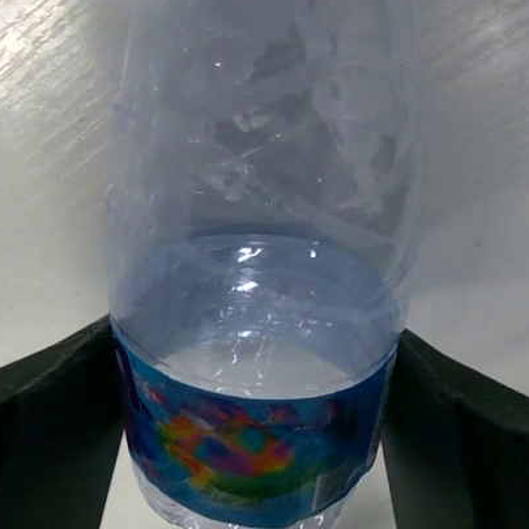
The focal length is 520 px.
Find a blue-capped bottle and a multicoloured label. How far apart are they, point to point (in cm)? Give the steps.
Blue-capped bottle: at (264, 191), depth ≈ 13.1 cm
Multicoloured label: at (252, 463), depth ≈ 10.3 cm
Difference across the image ≈ 5.8 cm
Depth difference = 13.1 − 10.3 = 2.8 cm
Distance = √(difference across the image² + depth difference²) = √(5.8² + 2.8²) = 6.4 cm
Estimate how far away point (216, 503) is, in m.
0.109
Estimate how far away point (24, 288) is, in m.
0.151
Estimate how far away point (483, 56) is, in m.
0.117
